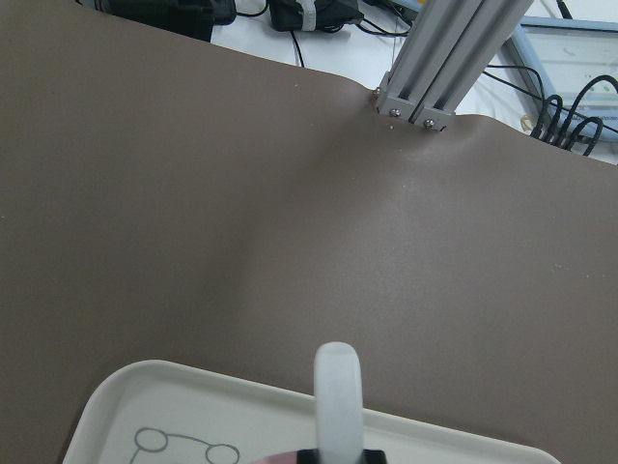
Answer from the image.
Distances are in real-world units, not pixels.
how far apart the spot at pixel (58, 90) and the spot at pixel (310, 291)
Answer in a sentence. It comes to 25.1 centimeters.
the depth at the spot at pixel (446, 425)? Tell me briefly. Close to 29.8 centimeters.
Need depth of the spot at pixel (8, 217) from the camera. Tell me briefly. Estimated at 29.7 centimeters.
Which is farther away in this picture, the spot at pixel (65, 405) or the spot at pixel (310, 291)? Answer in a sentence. I'd go with the spot at pixel (310, 291).
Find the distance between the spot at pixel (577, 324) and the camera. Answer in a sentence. It's about 35.7 centimeters away.
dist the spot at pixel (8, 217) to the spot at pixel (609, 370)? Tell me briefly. Around 45.0 centimeters.
